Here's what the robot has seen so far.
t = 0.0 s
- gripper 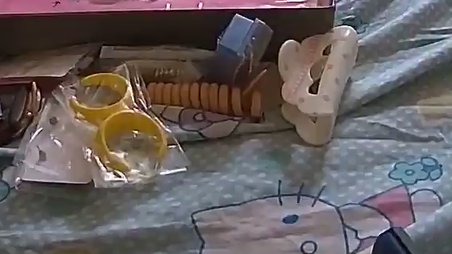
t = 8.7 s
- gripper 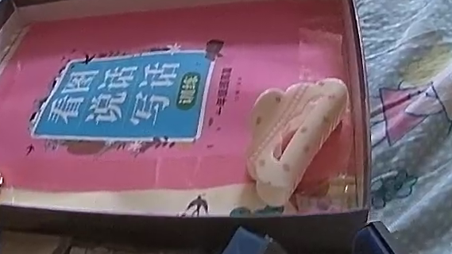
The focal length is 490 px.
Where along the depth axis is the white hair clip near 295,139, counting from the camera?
Approximately 9.7 inches.
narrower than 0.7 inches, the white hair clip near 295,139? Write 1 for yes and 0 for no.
0
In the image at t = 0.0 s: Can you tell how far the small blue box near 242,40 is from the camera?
Somewhere near 10.7 inches.
